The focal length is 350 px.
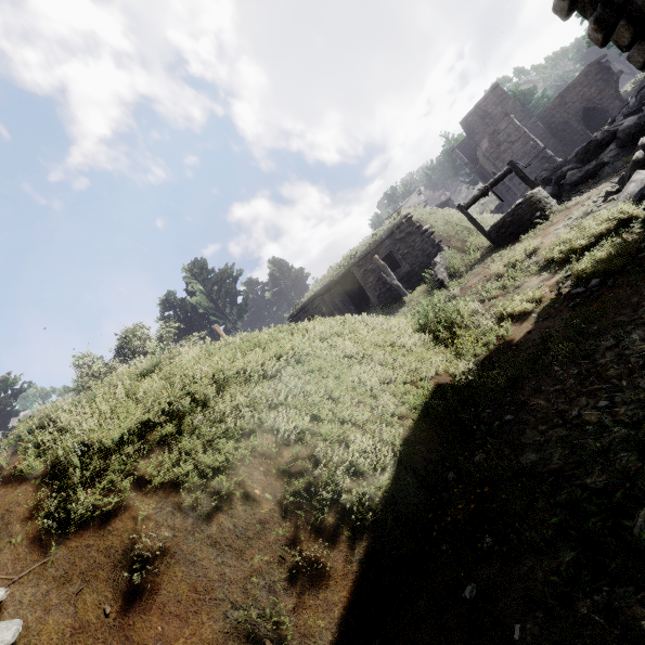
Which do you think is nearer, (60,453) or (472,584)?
(472,584)

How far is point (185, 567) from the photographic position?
9.74ft

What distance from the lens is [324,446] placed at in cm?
410

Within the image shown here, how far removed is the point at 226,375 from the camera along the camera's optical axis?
4.49 metres

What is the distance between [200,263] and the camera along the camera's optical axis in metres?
35.2

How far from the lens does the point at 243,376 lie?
4797 mm

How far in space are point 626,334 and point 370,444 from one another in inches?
125

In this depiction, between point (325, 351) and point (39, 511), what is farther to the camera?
point (325, 351)

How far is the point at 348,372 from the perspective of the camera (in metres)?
5.54

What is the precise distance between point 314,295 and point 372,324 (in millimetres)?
10579

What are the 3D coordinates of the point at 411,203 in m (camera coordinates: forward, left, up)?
(38.14, -9.76, 13.14)

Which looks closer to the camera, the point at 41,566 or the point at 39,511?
the point at 41,566

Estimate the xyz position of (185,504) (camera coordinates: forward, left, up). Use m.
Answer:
(3.31, 1.30, -1.73)

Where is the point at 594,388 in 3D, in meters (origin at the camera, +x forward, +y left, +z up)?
(3.58, -2.79, -0.68)

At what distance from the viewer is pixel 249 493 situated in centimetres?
352

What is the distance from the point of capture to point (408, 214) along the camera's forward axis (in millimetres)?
14319

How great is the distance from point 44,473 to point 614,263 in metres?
7.45

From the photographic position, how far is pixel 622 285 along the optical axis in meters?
4.78

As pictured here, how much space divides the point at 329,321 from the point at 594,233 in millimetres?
5139

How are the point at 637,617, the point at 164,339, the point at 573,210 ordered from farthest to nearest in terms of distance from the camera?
1. the point at 164,339
2. the point at 573,210
3. the point at 637,617

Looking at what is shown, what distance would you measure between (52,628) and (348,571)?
227 centimetres

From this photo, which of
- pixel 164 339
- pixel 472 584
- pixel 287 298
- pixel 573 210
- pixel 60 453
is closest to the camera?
pixel 472 584

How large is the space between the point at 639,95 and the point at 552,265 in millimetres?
11250
